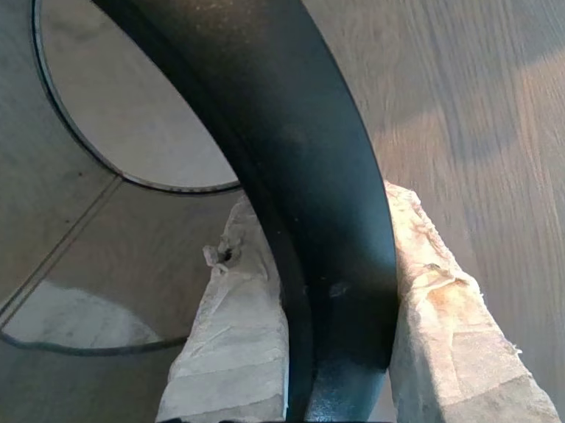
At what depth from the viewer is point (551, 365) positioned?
71.8 cm

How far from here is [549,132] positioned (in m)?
0.561

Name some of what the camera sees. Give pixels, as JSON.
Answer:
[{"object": "steel bin", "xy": [288, 179]}]

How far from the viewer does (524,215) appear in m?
0.604

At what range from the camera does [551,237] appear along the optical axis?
0.622 metres
